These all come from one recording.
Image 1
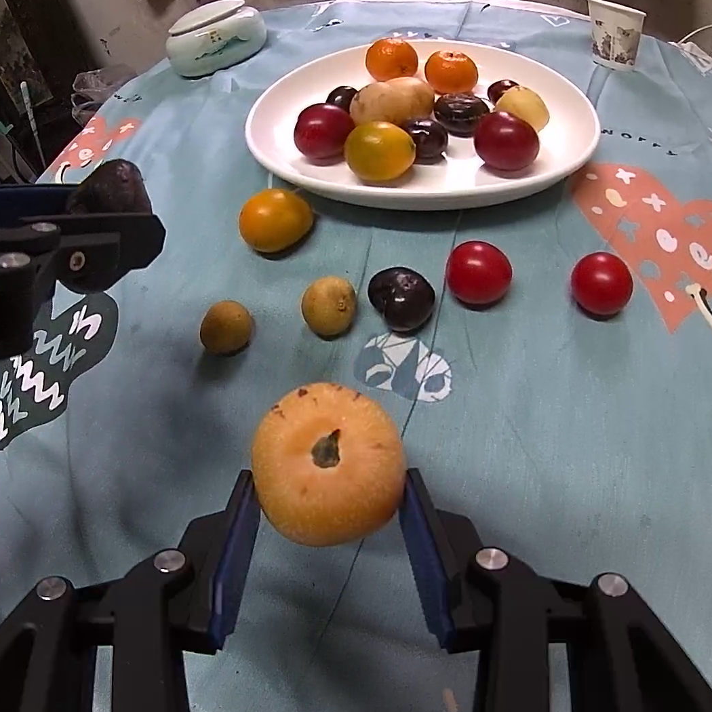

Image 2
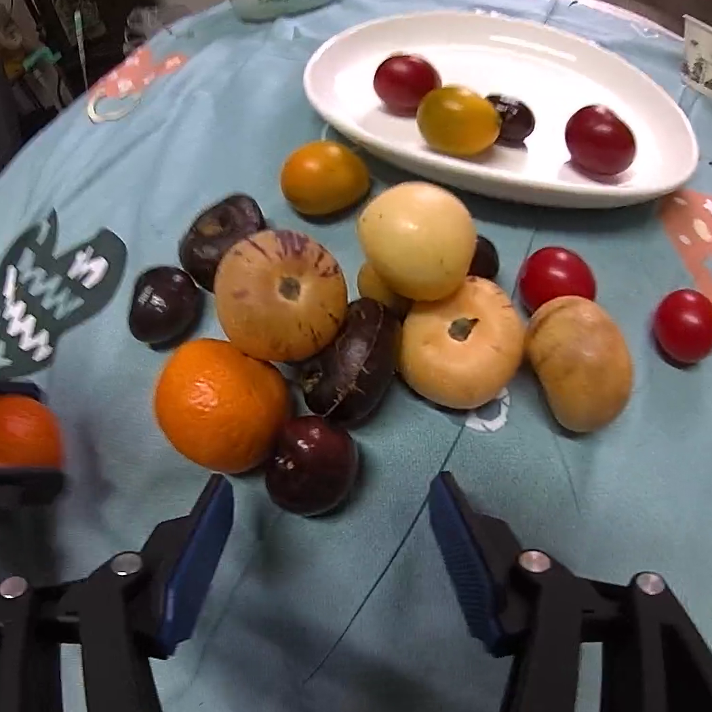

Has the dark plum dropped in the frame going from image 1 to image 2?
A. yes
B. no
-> A
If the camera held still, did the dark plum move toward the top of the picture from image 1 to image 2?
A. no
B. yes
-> A
